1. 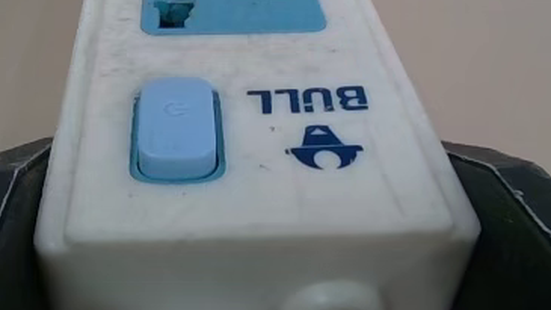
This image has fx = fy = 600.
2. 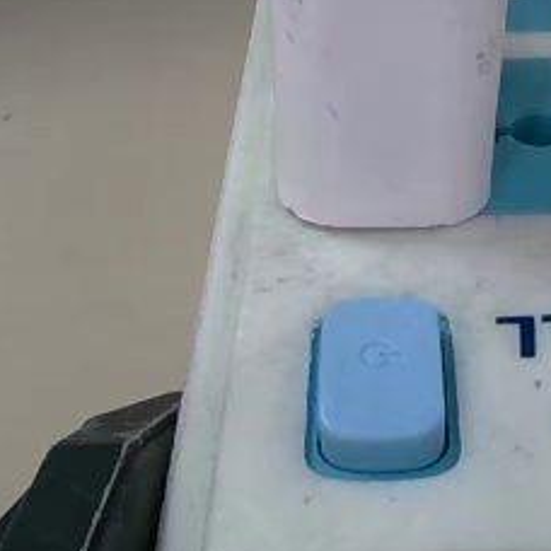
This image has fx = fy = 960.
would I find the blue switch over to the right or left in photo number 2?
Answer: Right.
